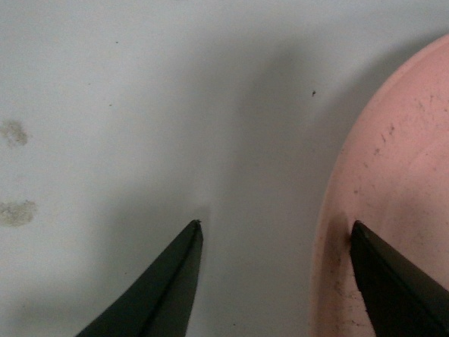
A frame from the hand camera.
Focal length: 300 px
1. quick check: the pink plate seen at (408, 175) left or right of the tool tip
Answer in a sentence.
Horizontally, the pink plate seen at (408, 175) is offset from the gripper to the right.
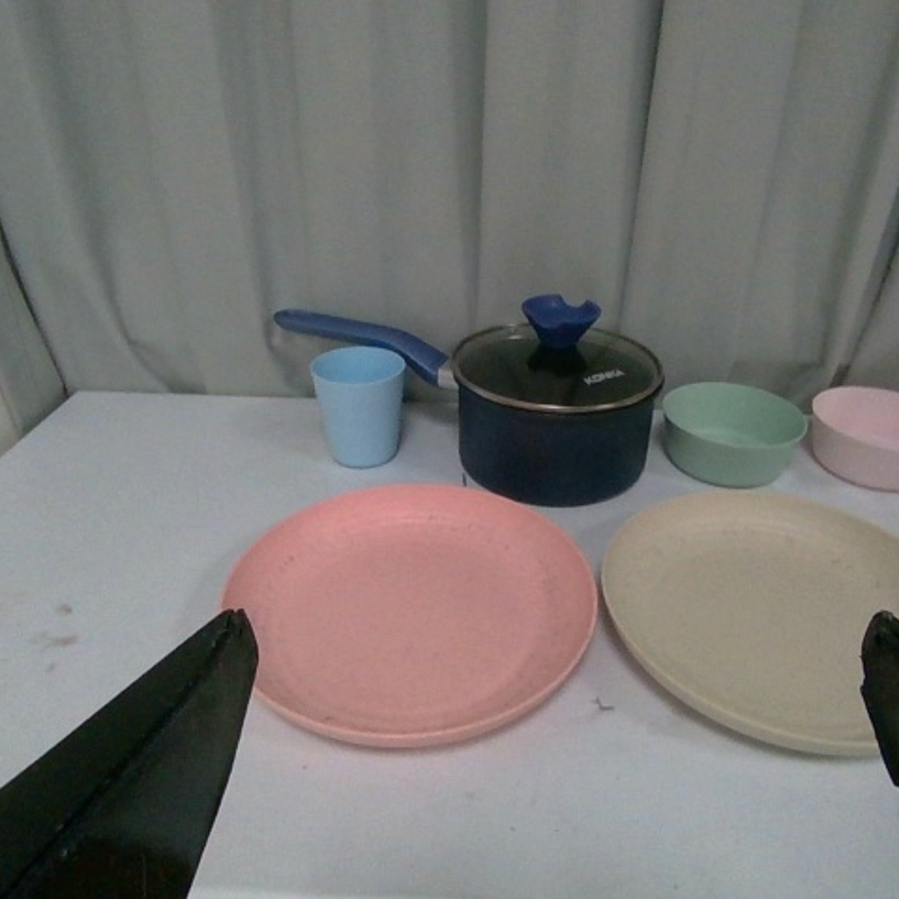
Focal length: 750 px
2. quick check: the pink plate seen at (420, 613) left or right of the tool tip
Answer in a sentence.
Horizontally, the pink plate seen at (420, 613) is offset from the gripper to the left.
